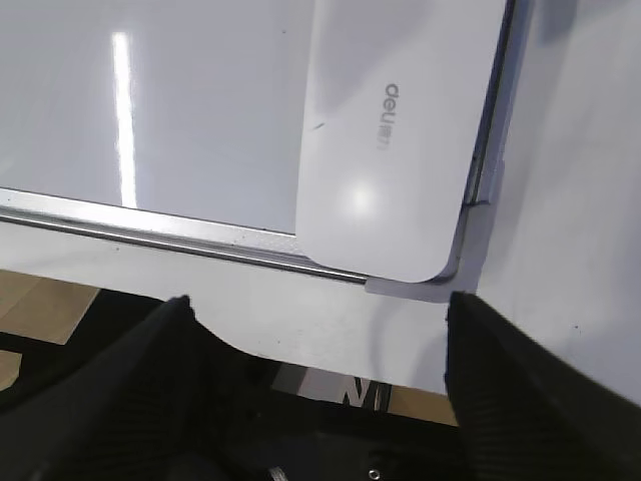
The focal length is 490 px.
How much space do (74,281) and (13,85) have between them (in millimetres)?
109

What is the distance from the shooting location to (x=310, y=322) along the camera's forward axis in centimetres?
25.9

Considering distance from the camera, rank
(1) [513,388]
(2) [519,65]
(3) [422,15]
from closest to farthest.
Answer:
(1) [513,388] → (3) [422,15] → (2) [519,65]

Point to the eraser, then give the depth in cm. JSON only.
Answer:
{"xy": [401, 131], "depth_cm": 17.2}

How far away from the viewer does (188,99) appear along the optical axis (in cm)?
22.1

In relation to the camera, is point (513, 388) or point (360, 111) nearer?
point (513, 388)

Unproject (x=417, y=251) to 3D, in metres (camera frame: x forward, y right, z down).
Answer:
(0.190, 0.036, 0.011)

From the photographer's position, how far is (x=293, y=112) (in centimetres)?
21.2

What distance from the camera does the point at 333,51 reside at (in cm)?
16.9

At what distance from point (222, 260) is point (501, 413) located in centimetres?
18.7

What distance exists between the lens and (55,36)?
22.6 cm

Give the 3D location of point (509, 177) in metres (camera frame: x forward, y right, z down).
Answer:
(0.213, 0.081, -0.019)

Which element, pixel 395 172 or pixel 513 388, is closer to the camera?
pixel 513 388

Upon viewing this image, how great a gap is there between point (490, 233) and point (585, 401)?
0.151 m

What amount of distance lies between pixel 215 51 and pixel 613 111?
0.536 ft

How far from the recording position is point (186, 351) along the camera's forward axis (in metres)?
0.114

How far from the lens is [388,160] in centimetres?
17.7

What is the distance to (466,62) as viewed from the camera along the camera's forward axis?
16.1cm
